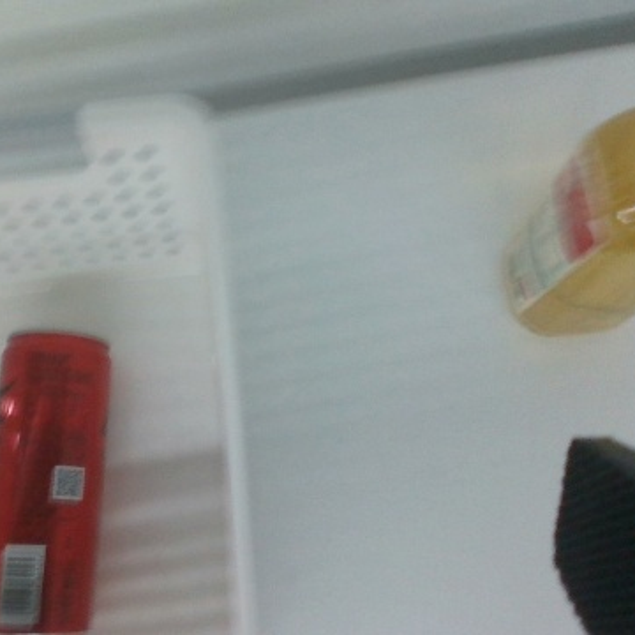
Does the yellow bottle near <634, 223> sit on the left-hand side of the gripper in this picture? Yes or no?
no

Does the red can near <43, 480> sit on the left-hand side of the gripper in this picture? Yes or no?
yes

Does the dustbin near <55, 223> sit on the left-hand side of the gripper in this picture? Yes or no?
yes

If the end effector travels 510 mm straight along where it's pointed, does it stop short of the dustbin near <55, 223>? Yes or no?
no

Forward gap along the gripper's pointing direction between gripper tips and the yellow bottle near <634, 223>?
around 19.8 cm

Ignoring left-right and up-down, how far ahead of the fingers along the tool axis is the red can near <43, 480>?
around 21.0 cm

